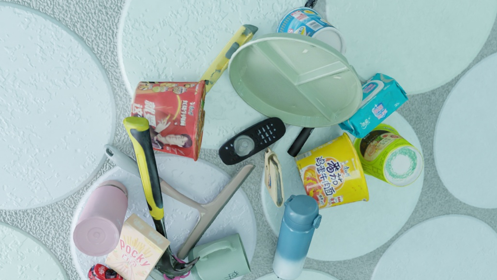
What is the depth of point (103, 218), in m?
0.707
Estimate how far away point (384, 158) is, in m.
0.800
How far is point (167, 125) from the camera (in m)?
0.694
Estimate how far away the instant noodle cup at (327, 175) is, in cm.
84.2
